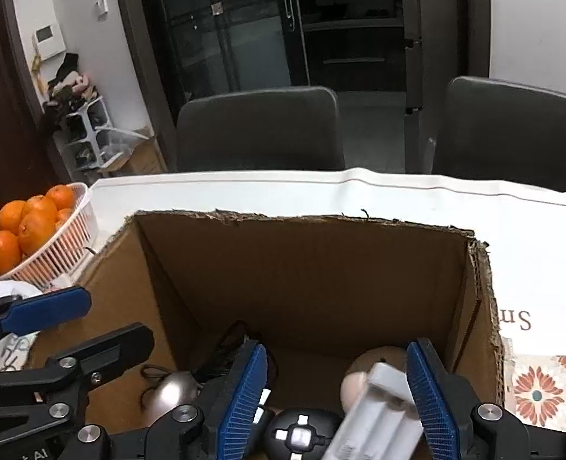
[request] Tell me how far into the scene the white battery charger seen at (374, 432) sits, measured from the camera. I need it in centimetres. Answer in JSON.
[reply] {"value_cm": 16.4}
[request] Tell me which of point (417, 46) and point (315, 124) sits nearer to the lens. Answer in JSON.
[reply] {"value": "point (315, 124)"}
[request] The open cardboard box seen at (308, 261) is how far from the camera? I need it in centimetres. Answer in JSON.
[reply] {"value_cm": 20.5}
[request] What distance separates point (74, 97) from the white battery charger seen at (374, 432)? I need it in centimetres. Answer in JSON.
[reply] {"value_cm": 195.2}
[request] From where this photo was taken, how far away is point (233, 424)? I need it in centimetres. Answer in JSON.
[reply] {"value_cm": 7.8}
[request] What's farther from the viewpoint: point (241, 113) or point (404, 384)? Answer in JSON.
[reply] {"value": "point (241, 113)"}
[request] Which of these is closer to the viewer: point (74, 97) or point (546, 386)? Answer in JSON.
[reply] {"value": "point (546, 386)"}
[request] What's the as-the-crow-flies distance from point (233, 424) to the open cardboard box seen at (308, 261)? I need it in centimetres. Answer in JSON.
[reply] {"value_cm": 13.4}
